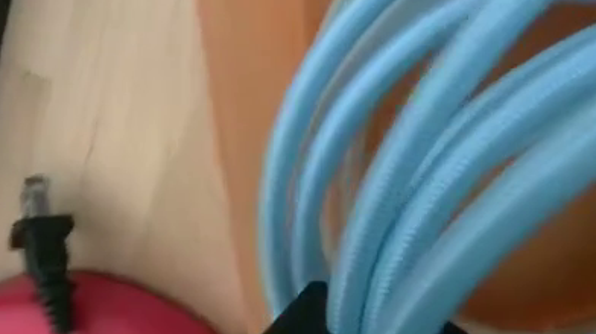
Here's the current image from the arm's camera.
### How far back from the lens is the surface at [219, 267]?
18.3 centimeters, roughly.

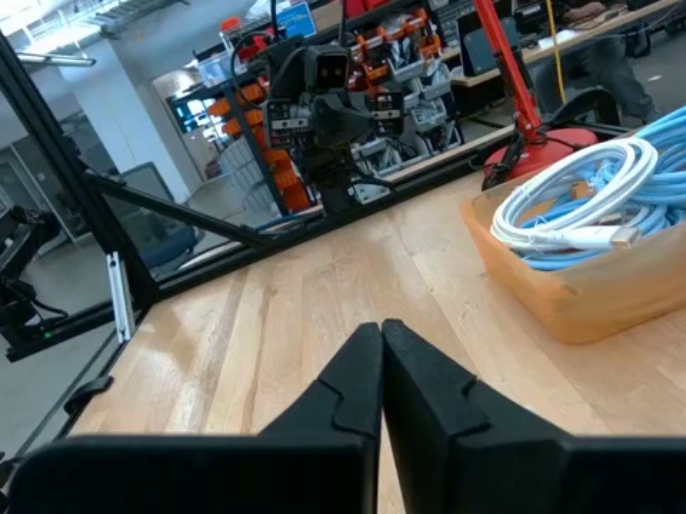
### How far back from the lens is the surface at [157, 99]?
501.5 centimeters, roughly.

